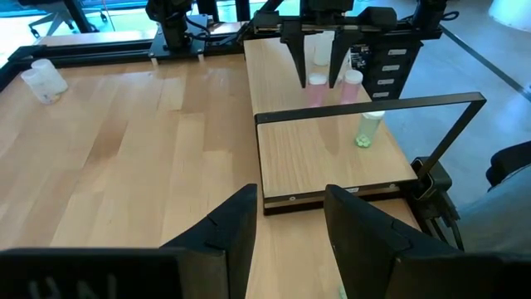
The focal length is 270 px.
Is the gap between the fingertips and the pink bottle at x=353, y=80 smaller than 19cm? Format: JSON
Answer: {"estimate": false}
